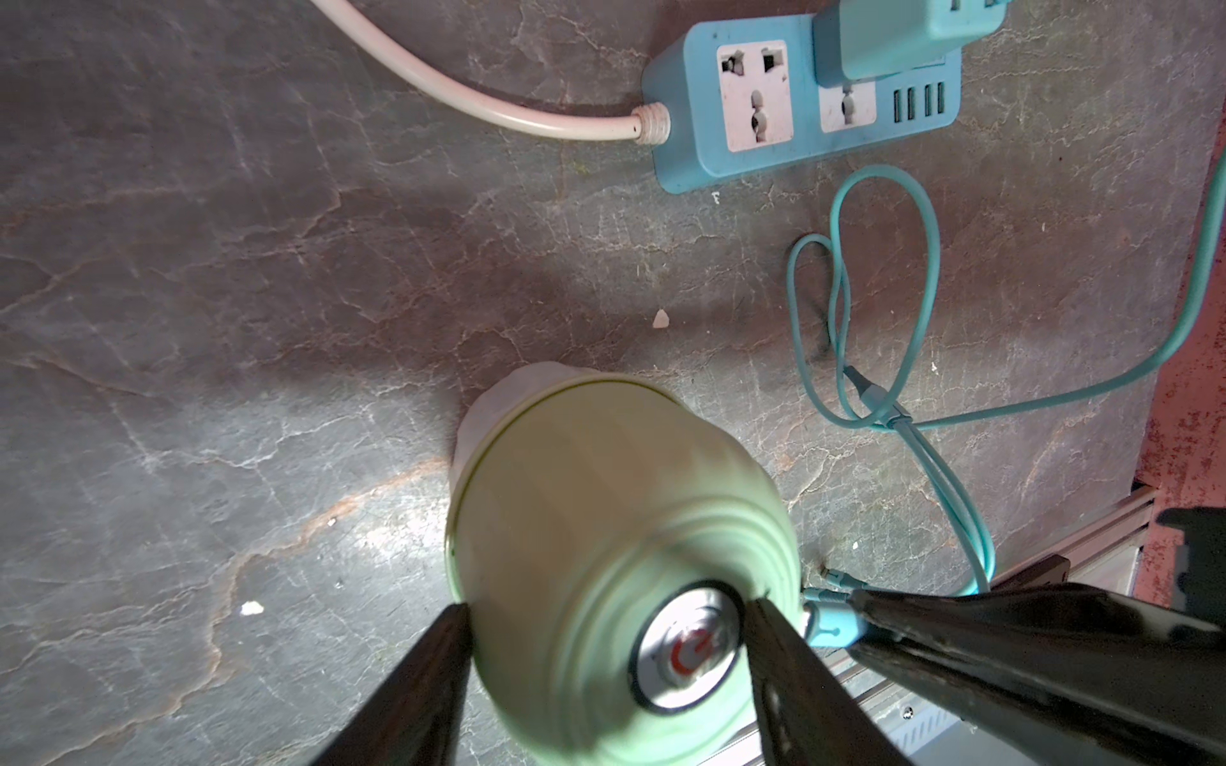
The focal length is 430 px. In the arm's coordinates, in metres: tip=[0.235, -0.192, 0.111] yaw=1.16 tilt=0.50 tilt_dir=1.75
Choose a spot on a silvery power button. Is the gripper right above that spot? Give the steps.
Silvery power button: at (686, 653)
Where the gripper would land: (608, 624)
Error right in the image: about 0.011 m
Error up in the image: about -0.001 m
Image right, in the arm's axes = (cos(yaw), sin(yaw)) = (cos(1.16), sin(1.16)) = (0.399, 0.917)
Image up, in the arm's axes = (-sin(yaw), cos(yaw)) = (-0.917, 0.399)
Move = error right * image right + error up * image up = 0.011 * (0.399, 0.917) + (-0.001) * (-0.917, 0.399) = (0.005, 0.010) m
Goal = tip + move = (0.235, -0.192) + (0.005, 0.010) = (0.240, -0.182) m
Distance to move = sqrt(0.005^2 + 0.010^2) = 0.011 m
Lined up (within 0.02 m)? 0.011 < 0.02, so yes
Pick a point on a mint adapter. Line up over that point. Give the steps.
Mint adapter: at (908, 34)
Where the gripper would land: (608, 624)
Error right in the image: about 0.122 m
Error up in the image: about 0.145 m
Image right, in the arm's axes = (cos(yaw), sin(yaw)) = (cos(1.16), sin(1.16)) = (0.399, 0.917)
Image up, in the arm's axes = (-sin(yaw), cos(yaw)) = (-0.917, 0.399)
Move = error right * image right + error up * image up = 0.122 * (0.399, 0.917) + 0.145 * (-0.917, 0.399) = (-0.084, 0.170) m
Goal = tip + move = (0.235, -0.192) + (-0.084, 0.170) = (0.151, -0.022) m
Distance to move = sqrt((-0.084)^2 + 0.170^2) = 0.190 m
Lined up already (within 0.02 m)? 0.190 >= 0.02, so no
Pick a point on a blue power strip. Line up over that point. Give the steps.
Blue power strip: at (690, 172)
Where the gripper would land: (608, 624)
Error right in the image: about 0.071 m
Error up in the image: about 0.110 m
Image right, in the arm's axes = (cos(yaw), sin(yaw)) = (cos(1.16), sin(1.16)) = (0.399, 0.917)
Image up, in the arm's axes = (-sin(yaw), cos(yaw)) = (-0.917, 0.399)
Move = error right * image right + error up * image up = 0.071 * (0.399, 0.917) + 0.110 * (-0.917, 0.399) = (-0.073, 0.109) m
Goal = tip + move = (0.235, -0.192) + (-0.073, 0.109) = (0.162, -0.083) m
Distance to move = sqrt((-0.073)^2 + 0.109^2) = 0.131 m
Lined up already (within 0.02 m)? 0.131 >= 0.02, so no
